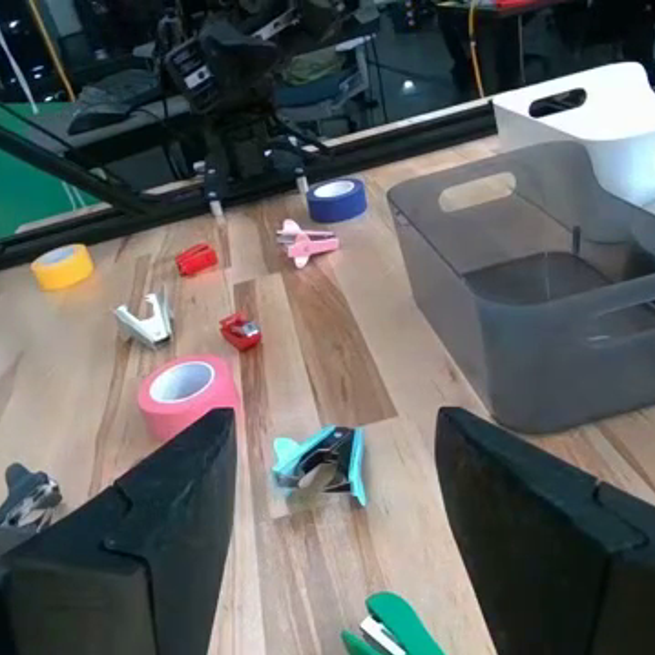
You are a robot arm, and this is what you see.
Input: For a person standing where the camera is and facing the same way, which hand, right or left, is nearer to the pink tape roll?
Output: left
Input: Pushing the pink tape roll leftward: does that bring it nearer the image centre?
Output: no
